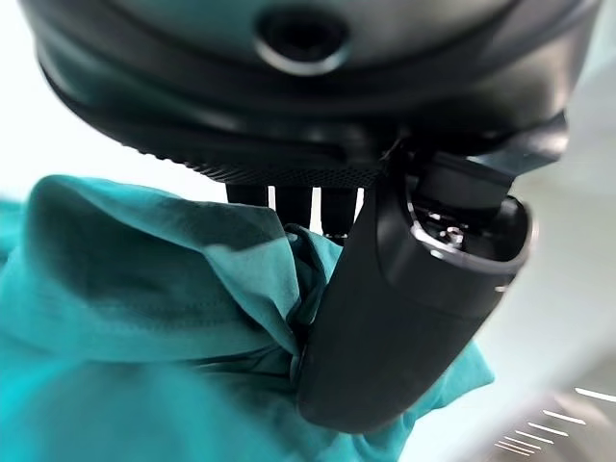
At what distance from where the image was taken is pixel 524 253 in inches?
2.47

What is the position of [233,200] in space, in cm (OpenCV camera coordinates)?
(-3.2, -1.5, 10.4)

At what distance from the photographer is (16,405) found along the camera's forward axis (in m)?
0.10

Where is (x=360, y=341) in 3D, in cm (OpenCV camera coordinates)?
(1.0, 2.6, 7.7)

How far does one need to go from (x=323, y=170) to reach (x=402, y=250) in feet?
0.12

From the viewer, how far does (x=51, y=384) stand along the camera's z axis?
104 millimetres

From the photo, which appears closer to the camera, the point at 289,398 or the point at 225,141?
the point at 225,141

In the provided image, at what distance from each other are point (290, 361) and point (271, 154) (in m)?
0.07

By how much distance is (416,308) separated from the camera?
0.07m

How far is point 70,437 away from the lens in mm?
103

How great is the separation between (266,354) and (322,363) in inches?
0.94

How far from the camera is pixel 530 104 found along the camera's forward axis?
0.179ft

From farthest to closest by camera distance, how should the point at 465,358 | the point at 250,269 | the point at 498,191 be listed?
1. the point at 465,358
2. the point at 250,269
3. the point at 498,191

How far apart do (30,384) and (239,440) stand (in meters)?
0.08

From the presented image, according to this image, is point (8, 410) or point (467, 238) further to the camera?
point (8, 410)

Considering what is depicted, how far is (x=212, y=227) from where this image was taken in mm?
88

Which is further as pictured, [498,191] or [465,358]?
[465,358]

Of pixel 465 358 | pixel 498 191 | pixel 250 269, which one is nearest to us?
pixel 498 191

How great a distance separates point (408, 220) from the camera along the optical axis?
0.06 metres

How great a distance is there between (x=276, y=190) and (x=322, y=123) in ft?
0.17

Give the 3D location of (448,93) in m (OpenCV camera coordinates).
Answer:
(0.022, -0.026, 0.051)

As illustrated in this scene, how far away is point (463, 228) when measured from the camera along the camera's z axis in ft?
0.22

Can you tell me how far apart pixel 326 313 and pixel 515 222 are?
5.2cm
